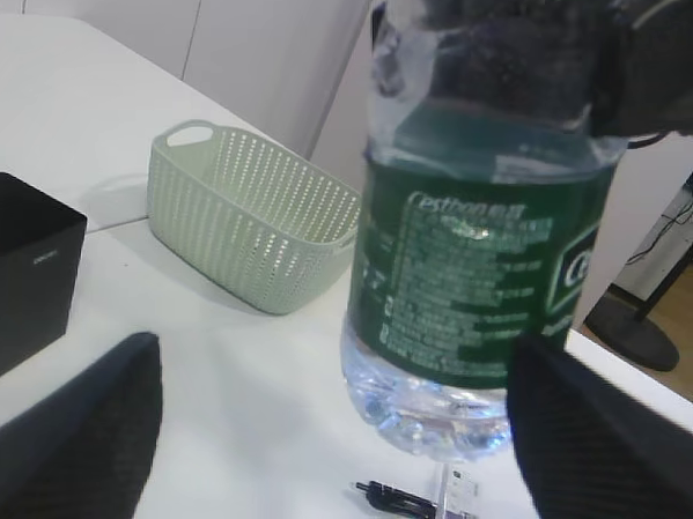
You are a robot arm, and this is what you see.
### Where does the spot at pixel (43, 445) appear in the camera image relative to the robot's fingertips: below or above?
below

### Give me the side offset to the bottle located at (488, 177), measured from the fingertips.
right by 2.6 centimetres

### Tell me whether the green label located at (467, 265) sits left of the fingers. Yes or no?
no

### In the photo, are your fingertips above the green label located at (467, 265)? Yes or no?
no

